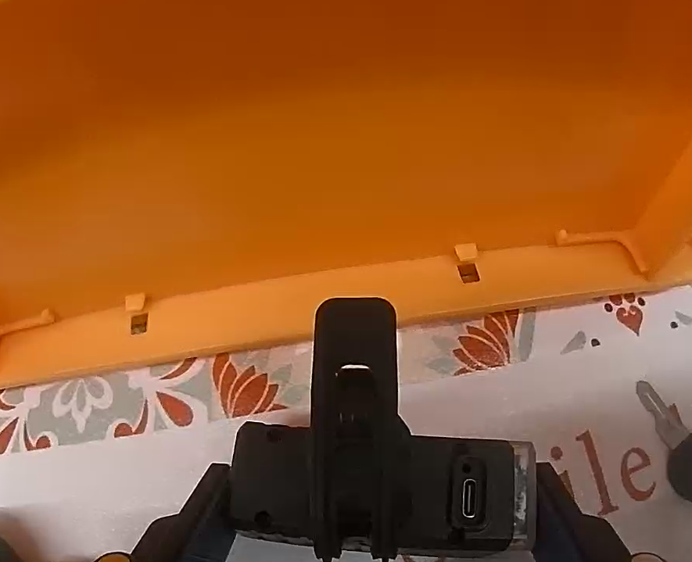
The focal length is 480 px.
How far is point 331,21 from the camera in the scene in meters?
0.07

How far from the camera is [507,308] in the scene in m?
0.13

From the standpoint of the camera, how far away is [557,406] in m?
0.13

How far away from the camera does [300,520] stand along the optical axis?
0.306 feet

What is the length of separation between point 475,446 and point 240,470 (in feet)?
0.18

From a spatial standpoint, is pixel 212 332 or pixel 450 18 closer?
pixel 450 18

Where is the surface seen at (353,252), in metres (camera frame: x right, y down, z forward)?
(0.002, -0.008, 0.129)

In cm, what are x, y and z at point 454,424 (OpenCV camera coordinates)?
(3.0, 3.9, 12.7)

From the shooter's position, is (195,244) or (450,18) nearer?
(450,18)

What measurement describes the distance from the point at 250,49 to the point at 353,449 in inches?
2.78

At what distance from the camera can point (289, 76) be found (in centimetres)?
7.8

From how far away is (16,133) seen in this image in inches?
2.82

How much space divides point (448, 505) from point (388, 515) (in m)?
0.02

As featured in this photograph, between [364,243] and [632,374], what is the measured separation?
0.309ft

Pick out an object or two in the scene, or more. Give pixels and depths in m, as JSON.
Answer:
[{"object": "black bike light", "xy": [378, 489], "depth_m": 0.082}, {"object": "open orange organizer box", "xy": [307, 91], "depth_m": 0.081}]

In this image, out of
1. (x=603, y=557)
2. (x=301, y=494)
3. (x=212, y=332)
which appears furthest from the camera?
(x=212, y=332)

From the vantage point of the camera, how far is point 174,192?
9.8 centimetres

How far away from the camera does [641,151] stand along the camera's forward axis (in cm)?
10.3
